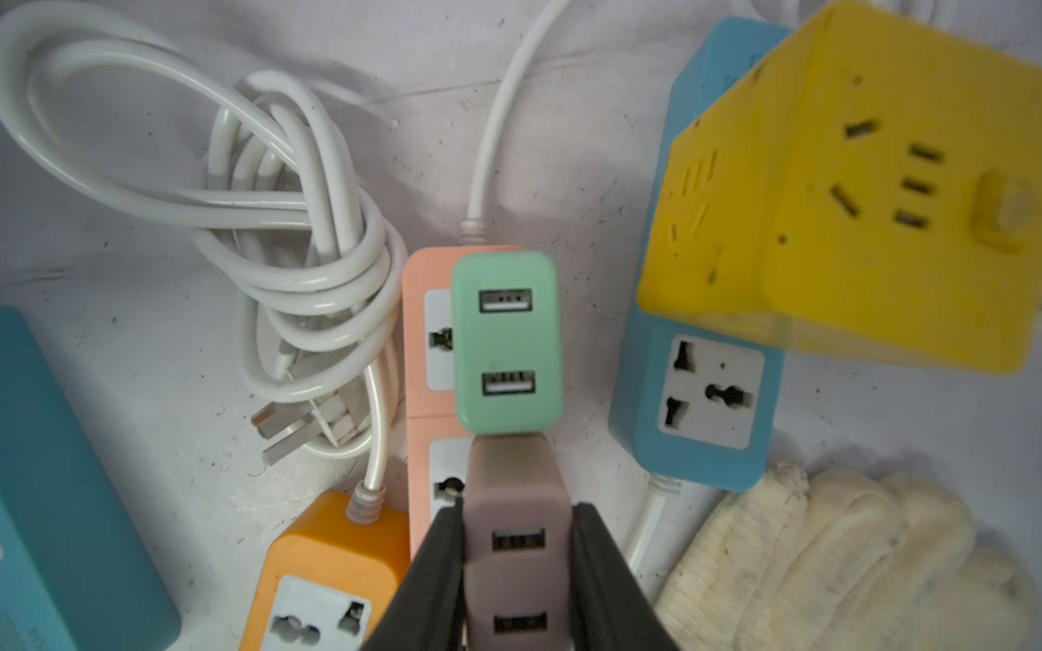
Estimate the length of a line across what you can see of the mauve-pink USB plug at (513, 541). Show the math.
Physical span ≈ 2.4 cm
Edge pixels: (465, 541), (568, 541)
Span in pixels = 568 − 465 = 103 px
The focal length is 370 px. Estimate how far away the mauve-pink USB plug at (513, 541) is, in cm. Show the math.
Depth = focal length × physical span / span in pixels = 370 × 2.4 / 103 = 8.6 cm
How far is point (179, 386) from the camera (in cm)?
16.2
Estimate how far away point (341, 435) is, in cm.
13.9
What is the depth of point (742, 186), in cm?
8.3
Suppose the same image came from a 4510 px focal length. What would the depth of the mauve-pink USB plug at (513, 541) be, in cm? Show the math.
Depth = focal length × physical span / span in pixels = 4510 × 2.4 / 103 = 105.1 cm
